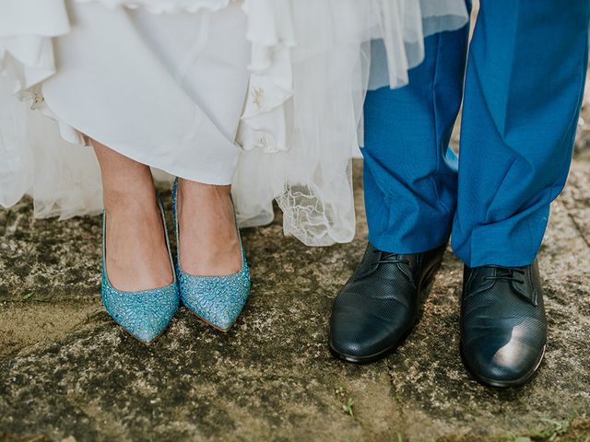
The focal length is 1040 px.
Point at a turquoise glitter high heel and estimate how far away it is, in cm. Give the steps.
Location: (213, 289)
Endpoints: (174, 182), (231, 324)
Span in the image = sqrt((231 - 174)^2 + (324 - 182)^2) = 153 px
Actual span ≈ 20.6 cm
Distance = focal length * actual span / span in the image = 1040 * 20.6 / 153 = 140.0 cm
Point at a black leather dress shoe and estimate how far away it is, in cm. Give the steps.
Location: (502, 323)
Endpoints: (501, 267), (503, 387)
Span in the image = sqrt((503 - 501)^2 + (387 - 267)^2) = 120 px
Actual span ≈ 15.5 cm
Distance = focal length * actual span / span in the image = 1040 * 15.5 / 120 = 134.3 cm
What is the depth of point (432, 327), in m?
1.423
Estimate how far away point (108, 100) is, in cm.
126.7
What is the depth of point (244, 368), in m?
1.340
